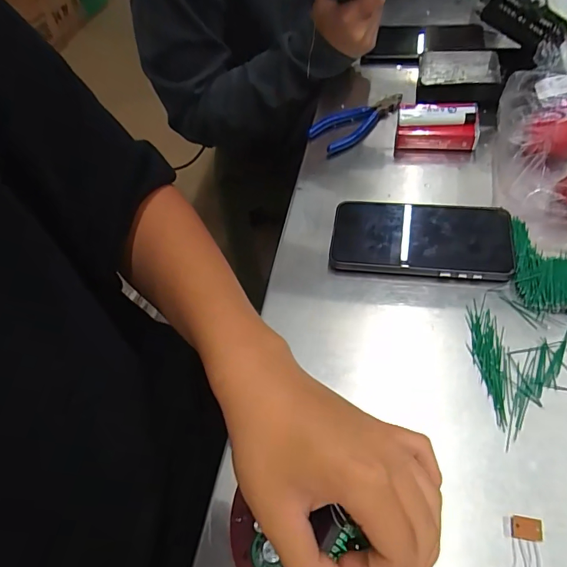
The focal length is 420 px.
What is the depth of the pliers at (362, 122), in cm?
49.2
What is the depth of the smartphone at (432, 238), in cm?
38.8
